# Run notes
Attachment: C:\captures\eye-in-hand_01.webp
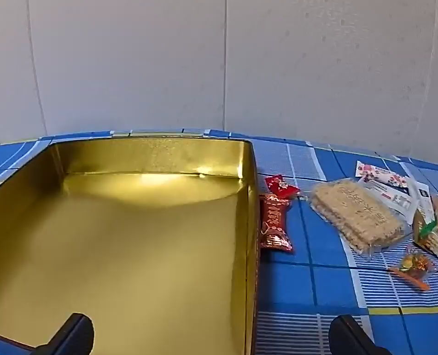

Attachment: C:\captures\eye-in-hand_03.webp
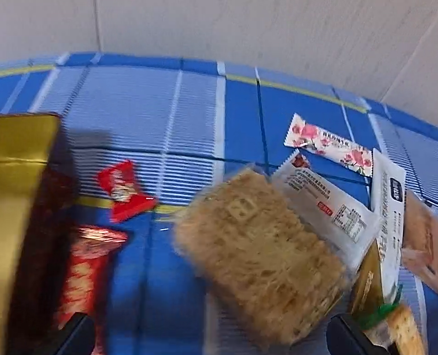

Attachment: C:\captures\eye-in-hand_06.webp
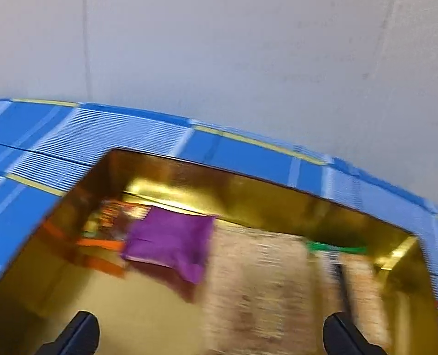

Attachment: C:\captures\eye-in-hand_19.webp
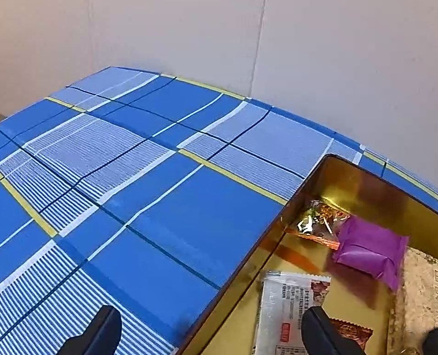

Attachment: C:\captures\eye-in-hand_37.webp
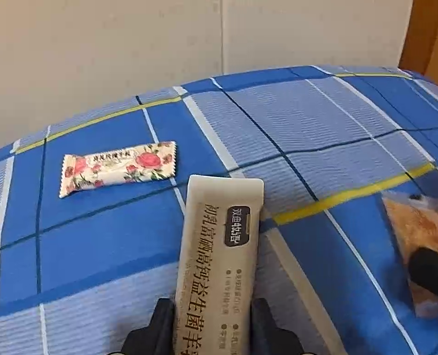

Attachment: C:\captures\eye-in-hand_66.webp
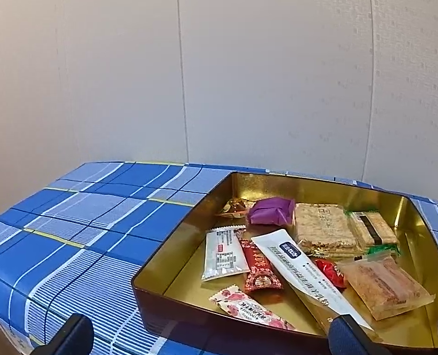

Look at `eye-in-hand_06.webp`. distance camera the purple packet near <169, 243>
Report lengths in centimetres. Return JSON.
{"value_cm": 18.5}
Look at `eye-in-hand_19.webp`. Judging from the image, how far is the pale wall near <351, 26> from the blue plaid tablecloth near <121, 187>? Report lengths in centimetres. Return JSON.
{"value_cm": 34.8}
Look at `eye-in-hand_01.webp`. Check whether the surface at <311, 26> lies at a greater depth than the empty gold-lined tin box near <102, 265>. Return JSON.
{"value": true}
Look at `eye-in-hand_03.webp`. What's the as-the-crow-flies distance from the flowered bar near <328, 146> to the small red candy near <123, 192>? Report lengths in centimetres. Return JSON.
{"value_cm": 17.1}
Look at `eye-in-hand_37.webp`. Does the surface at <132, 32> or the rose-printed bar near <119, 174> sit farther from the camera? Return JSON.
{"value": "surface at <132, 32>"}
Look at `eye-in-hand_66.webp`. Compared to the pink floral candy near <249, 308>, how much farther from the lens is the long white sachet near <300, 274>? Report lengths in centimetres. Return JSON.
{"value_cm": 3.4}
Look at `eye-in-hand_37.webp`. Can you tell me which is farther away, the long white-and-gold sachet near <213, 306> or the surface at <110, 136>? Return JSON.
{"value": "surface at <110, 136>"}
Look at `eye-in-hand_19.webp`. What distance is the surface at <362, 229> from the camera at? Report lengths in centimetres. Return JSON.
{"value_cm": 20.4}
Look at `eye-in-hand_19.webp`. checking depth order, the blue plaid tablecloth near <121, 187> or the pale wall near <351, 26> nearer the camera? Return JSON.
{"value": "blue plaid tablecloth"}
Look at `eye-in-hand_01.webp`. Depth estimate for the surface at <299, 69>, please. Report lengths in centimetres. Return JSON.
{"value_cm": 46.4}
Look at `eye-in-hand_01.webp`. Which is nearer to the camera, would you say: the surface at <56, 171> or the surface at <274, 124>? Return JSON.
{"value": "surface at <56, 171>"}
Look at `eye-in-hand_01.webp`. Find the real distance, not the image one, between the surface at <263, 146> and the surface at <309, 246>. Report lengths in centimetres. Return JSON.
{"value_cm": 22.8}
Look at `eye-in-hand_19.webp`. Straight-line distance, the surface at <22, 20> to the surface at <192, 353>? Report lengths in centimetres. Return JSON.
{"value_cm": 103.1}
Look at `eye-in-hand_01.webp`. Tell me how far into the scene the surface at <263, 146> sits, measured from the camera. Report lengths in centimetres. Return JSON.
{"value_cm": 45.2}
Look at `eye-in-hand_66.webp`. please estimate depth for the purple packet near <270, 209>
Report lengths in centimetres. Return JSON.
{"value_cm": 36.3}
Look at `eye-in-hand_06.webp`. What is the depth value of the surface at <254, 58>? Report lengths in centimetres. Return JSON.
{"value_cm": 33.4}
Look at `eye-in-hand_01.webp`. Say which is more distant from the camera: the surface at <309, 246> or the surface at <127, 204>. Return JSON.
{"value": "surface at <127, 204>"}
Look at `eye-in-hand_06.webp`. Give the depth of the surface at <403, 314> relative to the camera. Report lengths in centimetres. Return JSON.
{"value_cm": 17.4}
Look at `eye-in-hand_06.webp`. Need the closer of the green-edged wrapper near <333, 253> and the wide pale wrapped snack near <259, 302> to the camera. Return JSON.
{"value": "wide pale wrapped snack"}
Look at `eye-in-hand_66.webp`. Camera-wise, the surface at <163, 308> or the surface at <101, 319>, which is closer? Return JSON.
{"value": "surface at <163, 308>"}
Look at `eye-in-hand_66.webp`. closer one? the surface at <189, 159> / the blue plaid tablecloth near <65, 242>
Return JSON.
{"value": "blue plaid tablecloth near <65, 242>"}
